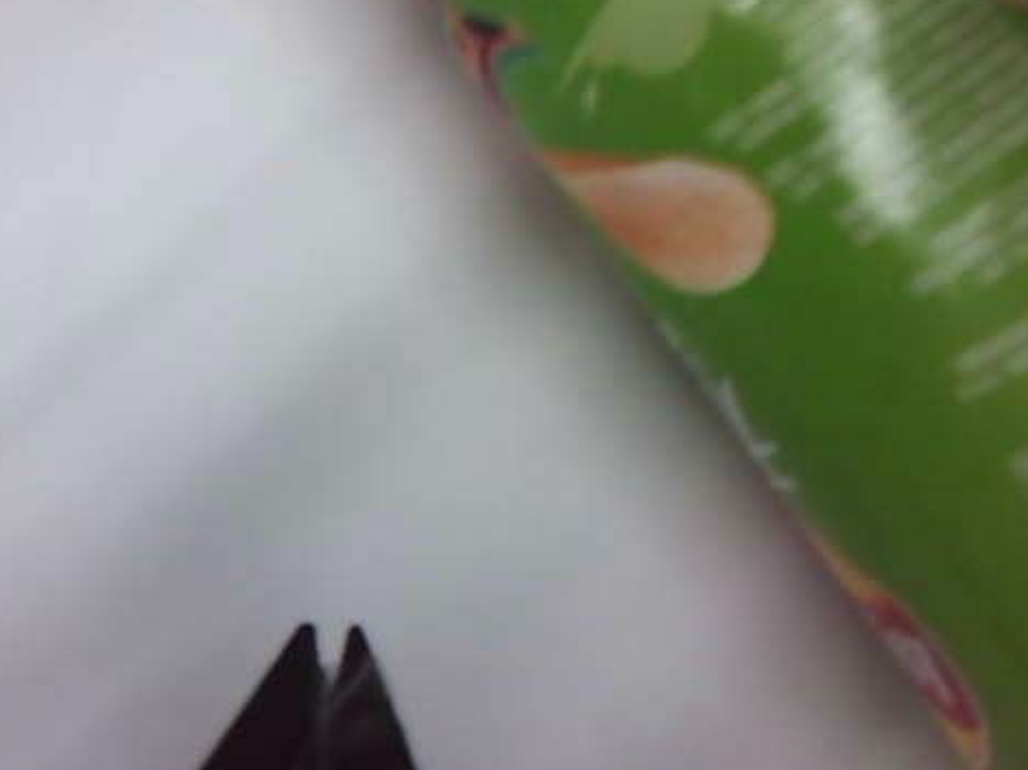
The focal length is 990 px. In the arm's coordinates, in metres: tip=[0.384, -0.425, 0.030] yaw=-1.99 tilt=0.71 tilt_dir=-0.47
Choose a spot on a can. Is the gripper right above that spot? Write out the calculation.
Can: pixel (756, 35)
Where the gripper would land: (343, 589)
Gap right in the picture ≈ 0.043 m
Gap up in the picture ≈ 0.064 m
Picture right, in the arm's axes = (cos(yaw), sin(yaw)) = (cos(-1.99), sin(-1.99)) = (-0.407, -0.913)
Picture up, in the arm's axes = (-sin(yaw), cos(yaw)) = (0.913, -0.407)
Move = gap right * picture right + gap up * picture up = 0.043 * (-0.407, -0.913) + 0.064 * (0.913, -0.407) = (0.041, -0.065) m
Target = tip + move = (0.384, -0.425) + (0.041, -0.065) = (0.425, -0.490) m
Distance to move = sqrt(0.041^2 + (-0.065)^2) = 0.077 m
Lined up (within 0.02 m)? 0.077 >= 0.02, so no
